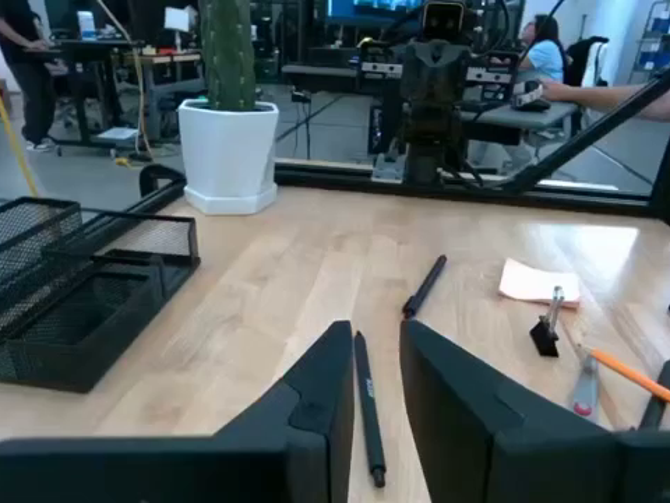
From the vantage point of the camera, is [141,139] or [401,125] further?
[141,139]

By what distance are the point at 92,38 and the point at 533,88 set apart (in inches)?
153.32

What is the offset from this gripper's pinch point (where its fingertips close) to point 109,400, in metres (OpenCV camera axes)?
(-0.163, 0.081, 0.194)

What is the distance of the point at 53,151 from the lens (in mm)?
4099

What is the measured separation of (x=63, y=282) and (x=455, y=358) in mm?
376

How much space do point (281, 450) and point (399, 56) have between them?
57.8 cm

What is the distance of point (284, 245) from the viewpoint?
1.776 ft

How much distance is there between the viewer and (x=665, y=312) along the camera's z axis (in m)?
0.437

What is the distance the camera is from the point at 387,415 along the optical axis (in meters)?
0.302

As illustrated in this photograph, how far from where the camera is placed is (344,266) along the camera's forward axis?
49.8 cm

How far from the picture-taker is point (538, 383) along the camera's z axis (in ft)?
1.108

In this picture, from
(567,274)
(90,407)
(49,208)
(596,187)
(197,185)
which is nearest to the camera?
(90,407)

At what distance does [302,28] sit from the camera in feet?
4.358

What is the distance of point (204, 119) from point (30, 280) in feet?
0.986

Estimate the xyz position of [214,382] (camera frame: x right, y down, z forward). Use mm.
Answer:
(-88, 95, 325)

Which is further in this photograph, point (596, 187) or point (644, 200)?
point (596, 187)

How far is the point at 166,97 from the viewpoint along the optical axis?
15.470 feet

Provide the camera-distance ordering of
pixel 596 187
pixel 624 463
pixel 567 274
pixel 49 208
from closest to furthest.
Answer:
1. pixel 624 463
2. pixel 49 208
3. pixel 567 274
4. pixel 596 187

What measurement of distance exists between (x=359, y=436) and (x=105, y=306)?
242 millimetres

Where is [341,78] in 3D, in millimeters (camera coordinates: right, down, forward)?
(17, -488, 1282)

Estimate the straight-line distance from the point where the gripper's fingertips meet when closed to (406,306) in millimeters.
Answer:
316

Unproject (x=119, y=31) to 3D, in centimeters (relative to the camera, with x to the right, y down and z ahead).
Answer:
(-190.1, -193.6, 394.9)

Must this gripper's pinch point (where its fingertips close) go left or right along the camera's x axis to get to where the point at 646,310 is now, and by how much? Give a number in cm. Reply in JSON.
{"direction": "right", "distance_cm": 29.3}

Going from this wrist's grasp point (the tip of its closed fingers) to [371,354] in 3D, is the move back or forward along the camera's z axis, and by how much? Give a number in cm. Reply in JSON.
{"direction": "forward", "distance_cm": 25.2}

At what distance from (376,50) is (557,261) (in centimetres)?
33.2

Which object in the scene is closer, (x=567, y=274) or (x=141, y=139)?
(x=567, y=274)

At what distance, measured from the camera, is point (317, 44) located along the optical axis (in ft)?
4.392
